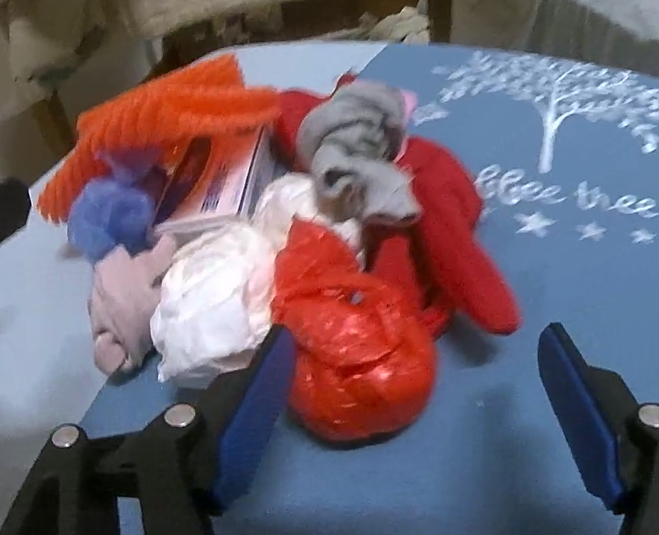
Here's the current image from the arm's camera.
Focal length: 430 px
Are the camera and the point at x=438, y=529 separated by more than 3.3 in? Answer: Yes.
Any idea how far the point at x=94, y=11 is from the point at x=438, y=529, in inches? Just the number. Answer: 31.5
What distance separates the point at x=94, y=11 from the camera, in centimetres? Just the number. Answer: 54.9
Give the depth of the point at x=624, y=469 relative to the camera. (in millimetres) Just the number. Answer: 56
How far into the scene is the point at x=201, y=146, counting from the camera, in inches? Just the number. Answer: 9.7
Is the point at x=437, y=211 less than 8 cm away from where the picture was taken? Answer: No.
